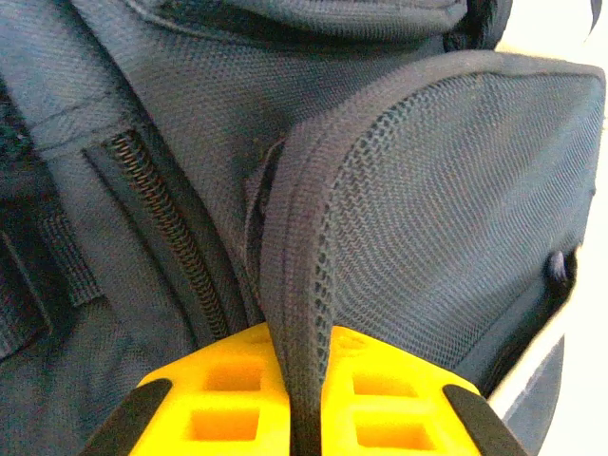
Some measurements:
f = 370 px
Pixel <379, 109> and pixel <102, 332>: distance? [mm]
95 mm
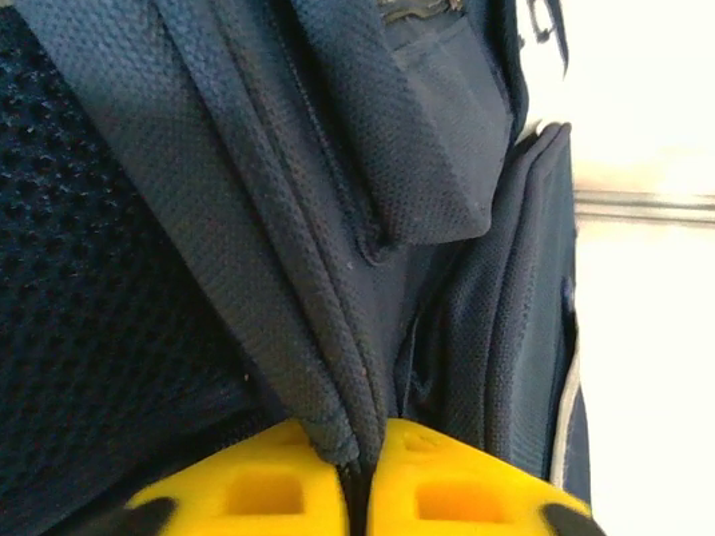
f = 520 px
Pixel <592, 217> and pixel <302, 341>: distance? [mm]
790 mm
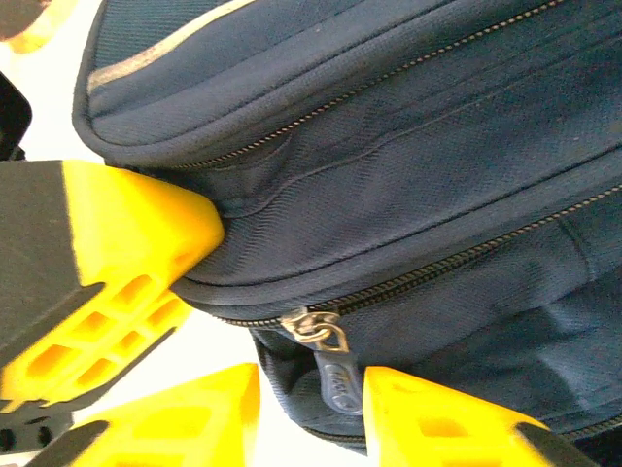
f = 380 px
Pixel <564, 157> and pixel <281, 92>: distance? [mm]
67 mm
